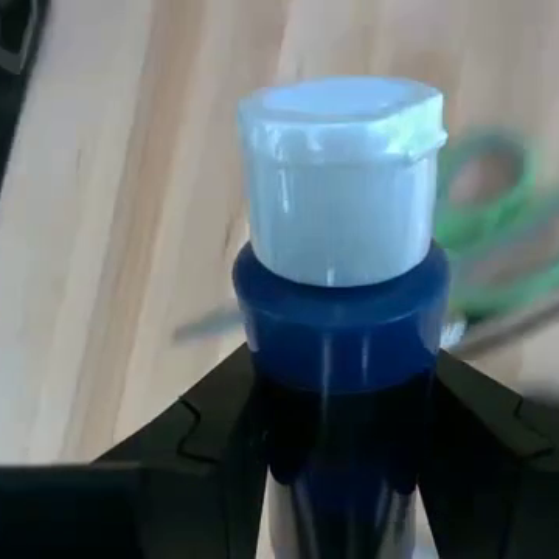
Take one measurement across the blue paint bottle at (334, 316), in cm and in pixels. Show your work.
True span ≈ 2.6 cm
Edges: (246, 318), (442, 315)
Span in pixels = sqrt((442 - 246)^2 + (318 - 315)^2) = 196 px
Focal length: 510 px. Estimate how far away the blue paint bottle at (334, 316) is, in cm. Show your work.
Distance = focal length * true span / span in pixels = 510 * 2.6 / 196 = 6.8 cm
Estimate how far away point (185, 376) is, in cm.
24.0
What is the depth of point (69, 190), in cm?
26.5
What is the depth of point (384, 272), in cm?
6.4
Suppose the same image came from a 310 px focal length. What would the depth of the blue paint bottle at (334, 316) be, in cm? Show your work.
Distance = focal length * true span / span in pixels = 310 * 2.6 / 196 = 4.1 cm
